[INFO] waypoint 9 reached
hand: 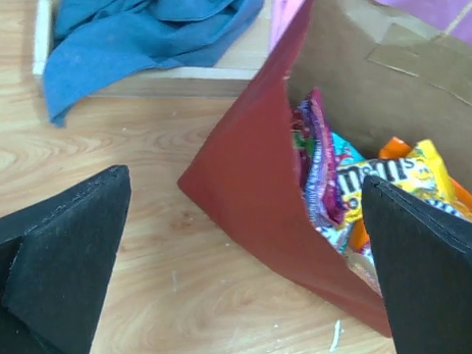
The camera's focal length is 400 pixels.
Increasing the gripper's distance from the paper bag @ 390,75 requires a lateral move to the left.
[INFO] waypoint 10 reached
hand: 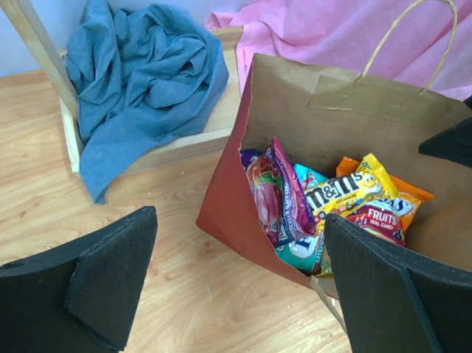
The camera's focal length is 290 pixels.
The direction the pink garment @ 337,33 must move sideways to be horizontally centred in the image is left.
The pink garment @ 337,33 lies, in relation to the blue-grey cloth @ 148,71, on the right side of it in the image.
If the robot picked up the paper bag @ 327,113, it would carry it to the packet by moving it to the right in the frame.
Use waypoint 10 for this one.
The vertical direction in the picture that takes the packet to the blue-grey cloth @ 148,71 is up.
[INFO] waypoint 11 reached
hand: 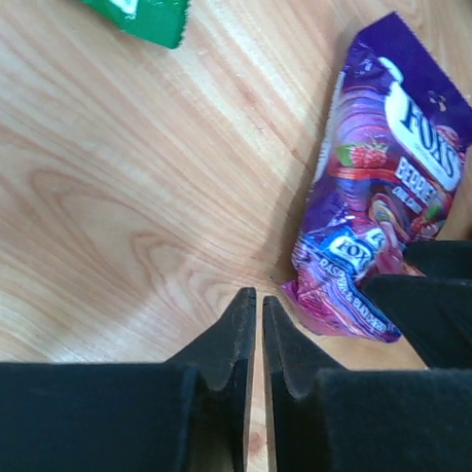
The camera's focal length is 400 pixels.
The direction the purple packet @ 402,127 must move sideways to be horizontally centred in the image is left.
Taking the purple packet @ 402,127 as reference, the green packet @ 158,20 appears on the left side in the photo.
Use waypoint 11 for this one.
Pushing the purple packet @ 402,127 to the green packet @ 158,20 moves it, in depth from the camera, closer
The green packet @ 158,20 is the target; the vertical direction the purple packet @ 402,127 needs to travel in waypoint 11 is up.
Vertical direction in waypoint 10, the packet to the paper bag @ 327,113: up.
